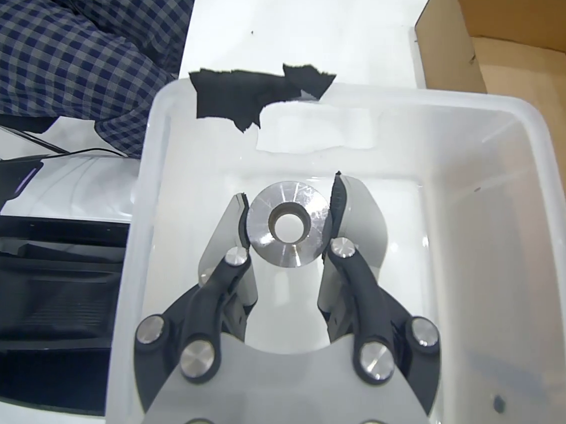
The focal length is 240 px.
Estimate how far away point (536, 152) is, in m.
0.111
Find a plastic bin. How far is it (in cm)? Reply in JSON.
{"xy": [460, 172], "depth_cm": 16.4}
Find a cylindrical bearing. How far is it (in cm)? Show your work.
Location: (284, 198)
Endpoints: (288, 181), (288, 266)
Apparent size = 266 - 181 = 85 px
Physical size ≈ 3.9 cm
Distance from the camera = focal length · physical size / apparent size = 240 · 3.9 / 85 = 11.0 cm
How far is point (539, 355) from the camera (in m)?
0.101
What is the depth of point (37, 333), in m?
0.395
